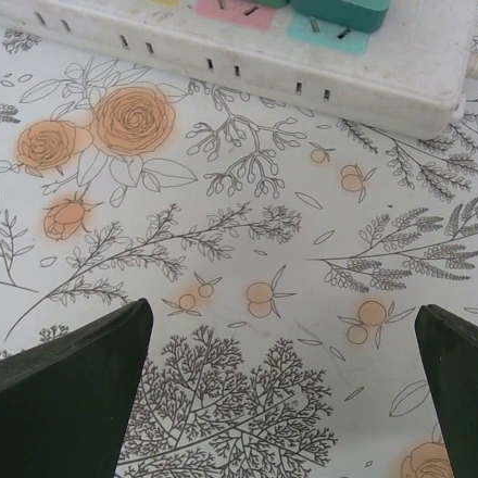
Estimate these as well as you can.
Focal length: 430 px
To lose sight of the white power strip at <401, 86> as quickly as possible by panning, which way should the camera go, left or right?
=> Left
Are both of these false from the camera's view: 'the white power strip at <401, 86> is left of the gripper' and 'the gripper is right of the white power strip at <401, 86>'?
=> Yes
